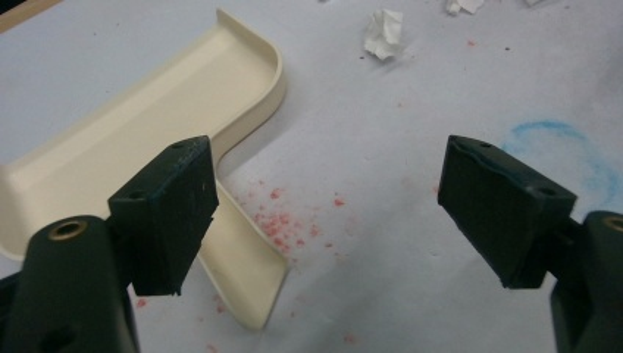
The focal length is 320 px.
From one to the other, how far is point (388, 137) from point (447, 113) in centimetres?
3.3

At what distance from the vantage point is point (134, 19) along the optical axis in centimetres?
26.3

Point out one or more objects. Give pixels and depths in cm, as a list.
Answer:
- dustpan [140,153]: 18.9 cm

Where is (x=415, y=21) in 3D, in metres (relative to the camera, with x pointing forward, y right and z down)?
(0.202, 0.067, -0.099)

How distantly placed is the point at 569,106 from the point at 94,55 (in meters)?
0.317

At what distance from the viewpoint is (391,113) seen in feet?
0.563

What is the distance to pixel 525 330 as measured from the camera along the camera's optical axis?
0.116 metres

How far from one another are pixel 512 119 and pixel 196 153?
0.492ft

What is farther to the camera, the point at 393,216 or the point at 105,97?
the point at 105,97

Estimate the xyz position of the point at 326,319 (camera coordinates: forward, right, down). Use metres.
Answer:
(0.129, 0.007, 0.058)

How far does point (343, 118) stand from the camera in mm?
176

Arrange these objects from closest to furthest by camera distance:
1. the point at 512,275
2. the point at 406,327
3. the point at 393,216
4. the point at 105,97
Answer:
1. the point at 512,275
2. the point at 406,327
3. the point at 393,216
4. the point at 105,97

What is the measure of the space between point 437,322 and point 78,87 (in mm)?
274

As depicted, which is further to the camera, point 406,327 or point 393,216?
point 393,216

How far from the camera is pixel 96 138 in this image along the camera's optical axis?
20.2 cm

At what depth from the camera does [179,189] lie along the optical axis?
3.21 inches

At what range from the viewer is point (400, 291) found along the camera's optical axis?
0.129 meters

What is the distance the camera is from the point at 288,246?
14.7 cm
